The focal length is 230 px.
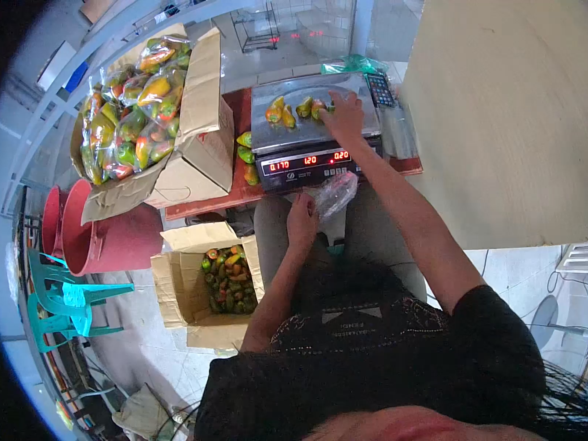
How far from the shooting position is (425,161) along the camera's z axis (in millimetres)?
563

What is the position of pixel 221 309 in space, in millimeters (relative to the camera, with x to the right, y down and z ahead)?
(-341, 403, 947)

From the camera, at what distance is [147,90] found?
0.310 meters

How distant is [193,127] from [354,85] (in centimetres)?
45.8

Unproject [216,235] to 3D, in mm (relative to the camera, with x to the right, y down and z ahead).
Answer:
(-257, 50, 713)

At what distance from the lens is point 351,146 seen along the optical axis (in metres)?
0.420

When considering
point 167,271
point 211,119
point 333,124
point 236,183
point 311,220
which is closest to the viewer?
point 211,119

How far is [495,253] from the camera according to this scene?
84.5cm

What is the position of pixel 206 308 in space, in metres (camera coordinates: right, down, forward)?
(-0.408, 0.399, 0.922)

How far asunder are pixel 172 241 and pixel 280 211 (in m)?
0.459

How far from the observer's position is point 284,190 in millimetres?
624

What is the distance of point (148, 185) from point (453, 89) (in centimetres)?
62.6

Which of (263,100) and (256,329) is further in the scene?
(263,100)

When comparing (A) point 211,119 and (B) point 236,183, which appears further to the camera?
(B) point 236,183

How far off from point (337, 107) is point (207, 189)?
414mm

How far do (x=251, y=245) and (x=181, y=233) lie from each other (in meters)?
0.269

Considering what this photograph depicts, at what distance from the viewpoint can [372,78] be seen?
2.099 ft

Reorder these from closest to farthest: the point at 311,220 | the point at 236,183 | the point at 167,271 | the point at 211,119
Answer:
the point at 211,119 → the point at 311,220 → the point at 236,183 → the point at 167,271

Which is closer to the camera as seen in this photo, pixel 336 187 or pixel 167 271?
pixel 336 187

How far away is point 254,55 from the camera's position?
291.3 cm

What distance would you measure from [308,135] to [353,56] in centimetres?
38.3

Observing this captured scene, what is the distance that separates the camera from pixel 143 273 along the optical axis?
3.875 ft

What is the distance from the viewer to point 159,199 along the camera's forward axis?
1.910 ft
